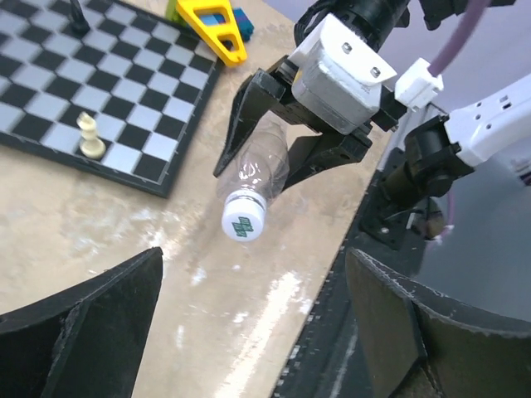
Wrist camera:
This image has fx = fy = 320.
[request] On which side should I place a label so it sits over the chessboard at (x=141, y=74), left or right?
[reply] Left.
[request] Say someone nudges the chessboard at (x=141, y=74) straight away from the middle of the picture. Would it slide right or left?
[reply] Left.
